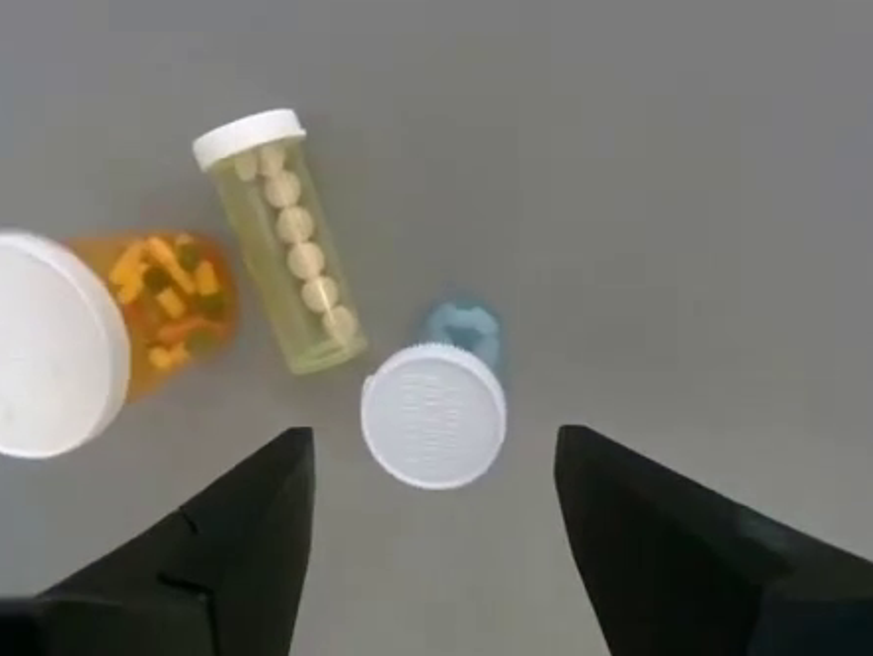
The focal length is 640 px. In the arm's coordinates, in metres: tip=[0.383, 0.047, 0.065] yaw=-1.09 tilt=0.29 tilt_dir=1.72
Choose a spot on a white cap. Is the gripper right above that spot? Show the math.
White cap: at (433, 411)
Spot straight below the gripper: (457, 450)
Gap right in the image ≈ -0.004 m
Gap up in the image ≈ 0.007 m
Image right, in the arm's axes = (cos(yaw), sin(yaw)) = (cos(-1.09), sin(-1.09)) = (0.462, -0.887)
Image up, in the arm's axes = (-sin(yaw), cos(yaw)) = (0.887, 0.462)
Move = gap right · image right + gap up · image up = -0.004 · (0.462, -0.887) + 0.007 · (0.887, 0.462) = (0.004, 0.007) m
Target = tip + move = (0.383, 0.047) + (0.004, 0.007) = (0.387, 0.054) m
Length of the move = √(0.004² + 0.007²) = 0.008 m
Lined up (within 0.02 m)? 0.008 < 0.02, so yes
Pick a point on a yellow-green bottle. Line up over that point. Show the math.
Yellow-green bottle: at (279, 242)
Spot straight below the gripper: (457, 450)
Gap right in the image ≈ -0.055 m
Gap up in the image ≈ 0.031 m
Image right, in the arm's axes = (cos(yaw), sin(yaw)) = (cos(-1.09), sin(-1.09)) = (0.462, -0.887)
Image up, in the arm's axes = (-sin(yaw), cos(yaw)) = (0.887, 0.462)
Move = gap right · image right + gap up · image up = -0.055 · (0.462, -0.887) + 0.031 · (0.887, 0.462) = (0.002, 0.063) m
Target = tip + move = (0.383, 0.047) + (0.002, 0.063) = (0.385, 0.110) m
Length of the move = √(0.002² + 0.063²) = 0.063 m
Lined up already (within 0.02 m)? 0.063 ≥ 0.02, so no
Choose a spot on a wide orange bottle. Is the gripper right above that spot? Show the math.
Wide orange bottle: at (38, 340)
Spot straight below the gripper: (457, 450)
Gap right in the image ≈ -0.078 m
Gap up in the image ≈ 0.017 m
Image right, in the arm's axes = (cos(yaw), sin(yaw)) = (cos(-1.09), sin(-1.09)) = (0.462, -0.887)
Image up, in the arm's axes = (-sin(yaw), cos(yaw)) = (0.887, 0.462)
Move = gap right · image right + gap up · image up = -0.078 · (0.462, -0.887) + 0.017 · (0.887, 0.462) = (-0.021, 0.077) m
Target = tip + move = (0.383, 0.047) + (-0.021, 0.077) = (0.362, 0.124) m
Length of the move = √((-0.021)² + 0.077²) = 0.080 m
Lined up (within 0.02 m)? 0.080 ≥ 0.02, so no
